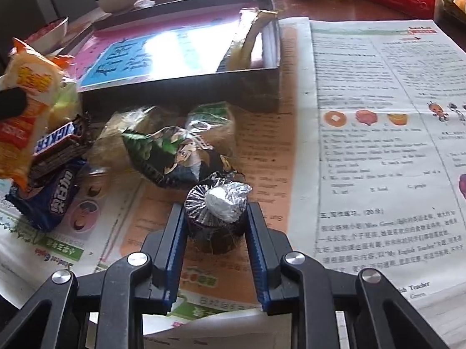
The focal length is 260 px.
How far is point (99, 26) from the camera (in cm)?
37.7
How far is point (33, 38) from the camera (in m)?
0.492
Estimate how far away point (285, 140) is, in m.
0.178
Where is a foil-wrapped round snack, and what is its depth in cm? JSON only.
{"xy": [216, 205], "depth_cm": 9.8}
